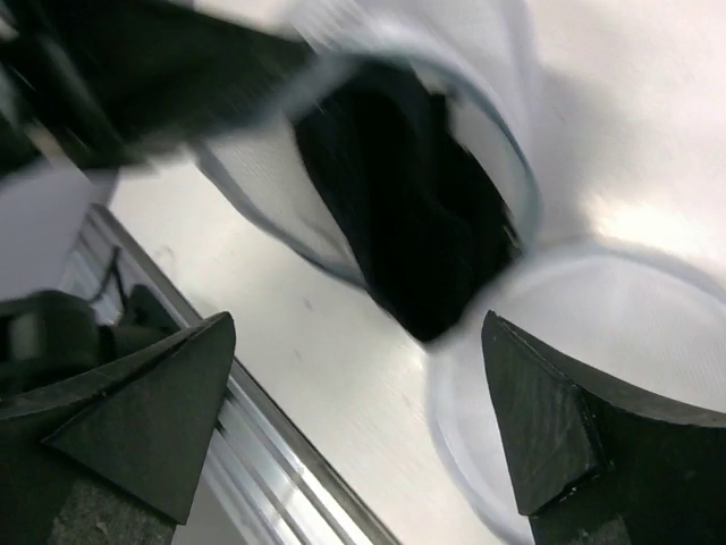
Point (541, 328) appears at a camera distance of 255 mm.
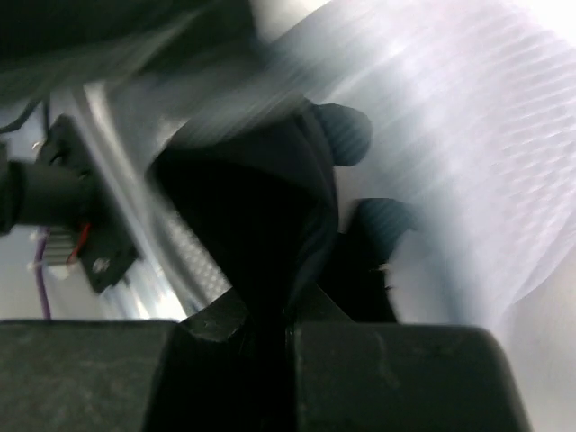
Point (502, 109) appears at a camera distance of 183 mm.
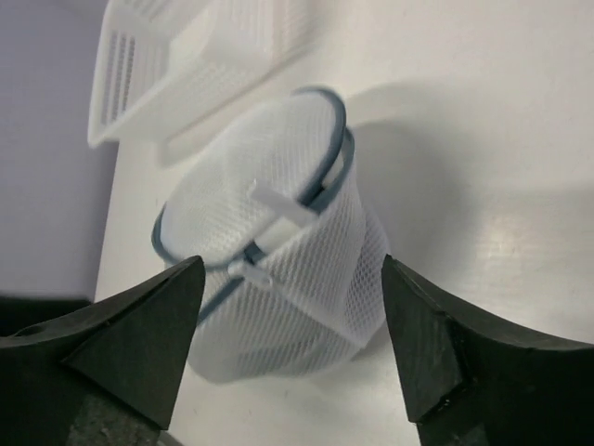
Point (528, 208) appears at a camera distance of 224 mm.
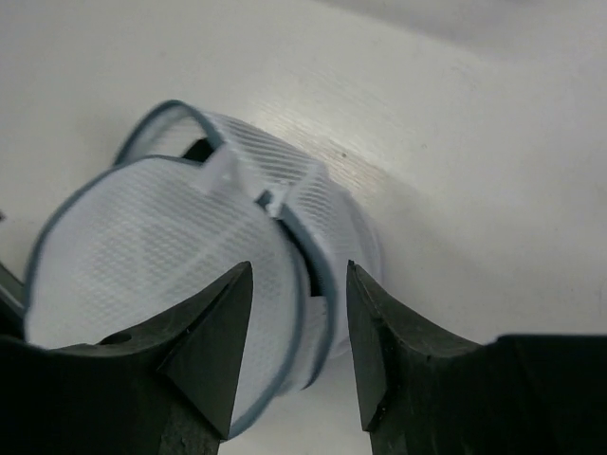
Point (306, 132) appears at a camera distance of 322 mm.
